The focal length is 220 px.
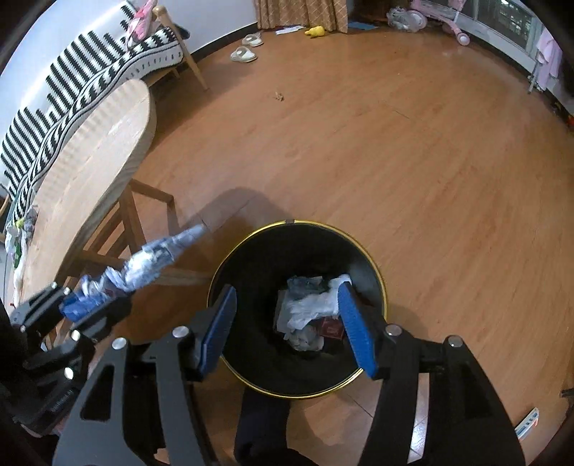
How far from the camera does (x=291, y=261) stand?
0.434m

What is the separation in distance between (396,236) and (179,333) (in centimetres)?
54.8

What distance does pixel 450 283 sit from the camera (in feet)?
1.442

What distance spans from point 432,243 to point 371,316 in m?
0.527

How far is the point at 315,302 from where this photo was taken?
42.5 cm

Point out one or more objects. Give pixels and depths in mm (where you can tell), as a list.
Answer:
- desk (100, 151)
- black bin (251, 258): 353 mm
- wooden floor (395, 143): 615 mm

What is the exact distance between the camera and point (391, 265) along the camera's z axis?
493 millimetres

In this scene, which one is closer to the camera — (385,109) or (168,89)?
(385,109)

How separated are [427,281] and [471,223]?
0.238 meters

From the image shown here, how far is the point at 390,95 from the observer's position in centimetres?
70.8

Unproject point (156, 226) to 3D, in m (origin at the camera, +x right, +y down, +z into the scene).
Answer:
(-0.471, -0.030, 0.687)

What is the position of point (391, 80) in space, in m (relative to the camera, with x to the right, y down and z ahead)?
(0.476, -0.713, 0.748)

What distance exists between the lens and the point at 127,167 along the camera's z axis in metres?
0.165

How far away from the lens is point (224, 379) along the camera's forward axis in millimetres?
476

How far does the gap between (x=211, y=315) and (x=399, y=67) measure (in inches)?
51.22

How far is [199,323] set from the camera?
80 mm

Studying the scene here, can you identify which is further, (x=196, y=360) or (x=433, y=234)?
(x=433, y=234)

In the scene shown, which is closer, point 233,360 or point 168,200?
point 233,360
